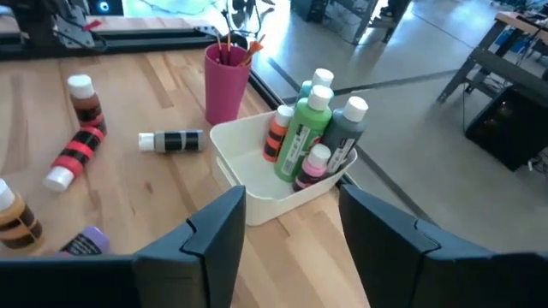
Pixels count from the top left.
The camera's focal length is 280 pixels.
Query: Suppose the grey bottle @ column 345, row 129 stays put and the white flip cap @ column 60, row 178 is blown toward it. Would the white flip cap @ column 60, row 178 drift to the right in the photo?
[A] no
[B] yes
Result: B
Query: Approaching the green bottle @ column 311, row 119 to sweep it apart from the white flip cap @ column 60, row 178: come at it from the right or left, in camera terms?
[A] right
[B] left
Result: B
